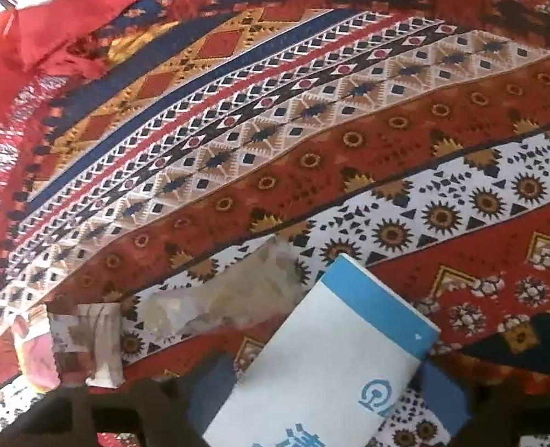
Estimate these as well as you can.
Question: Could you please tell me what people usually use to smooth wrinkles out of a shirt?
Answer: A clothes iron

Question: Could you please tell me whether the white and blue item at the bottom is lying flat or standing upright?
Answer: It is lying flat.

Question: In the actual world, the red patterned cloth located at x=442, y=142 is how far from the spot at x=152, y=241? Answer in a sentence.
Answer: The estimated distance from the spot at x=152, y=241 to the red patterned cloth located at x=442, y=142 is 0.151 meters.

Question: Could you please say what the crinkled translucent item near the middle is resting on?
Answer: It is resting on the patterned cloth.

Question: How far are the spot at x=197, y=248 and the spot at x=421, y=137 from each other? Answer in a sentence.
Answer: Going straight from the spot at x=197, y=248 to the spot at x=421, y=137 covers 0.118 meters.

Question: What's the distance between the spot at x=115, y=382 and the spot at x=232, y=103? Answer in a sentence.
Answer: As the crow flies, the spot at x=115, y=382 to the spot at x=232, y=103 is 0.159 meters.

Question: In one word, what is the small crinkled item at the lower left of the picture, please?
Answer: Wrapper

